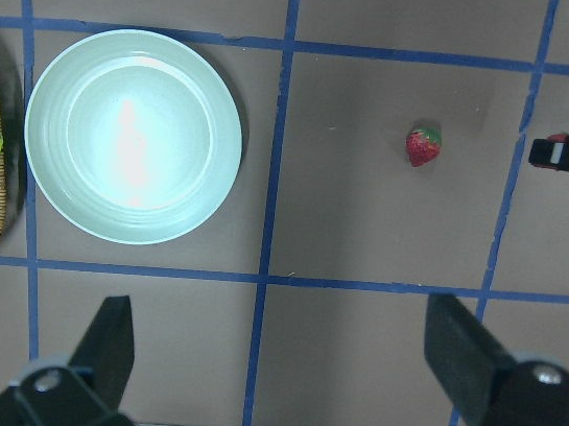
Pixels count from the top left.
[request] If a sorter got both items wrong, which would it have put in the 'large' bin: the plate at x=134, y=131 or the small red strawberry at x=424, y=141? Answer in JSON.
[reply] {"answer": "the small red strawberry"}
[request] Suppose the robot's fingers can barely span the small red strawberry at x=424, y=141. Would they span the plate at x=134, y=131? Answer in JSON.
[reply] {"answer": "no"}
